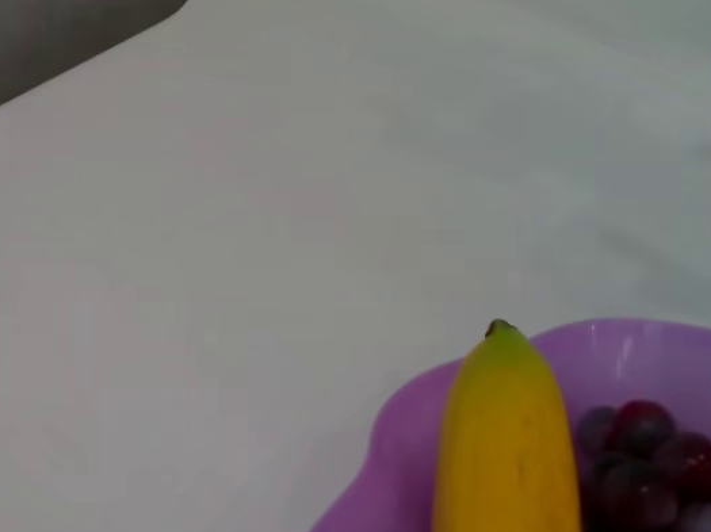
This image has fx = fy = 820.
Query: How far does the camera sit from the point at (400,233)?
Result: Depth: 14.5 in.
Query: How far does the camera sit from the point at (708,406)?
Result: Depth: 10.9 in.
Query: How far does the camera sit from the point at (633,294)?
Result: Depth: 13.4 in.
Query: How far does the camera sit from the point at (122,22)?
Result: Depth: 19.9 in.
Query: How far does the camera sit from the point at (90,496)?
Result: Depth: 11.4 in.
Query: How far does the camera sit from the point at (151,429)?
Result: Depth: 12.1 in.
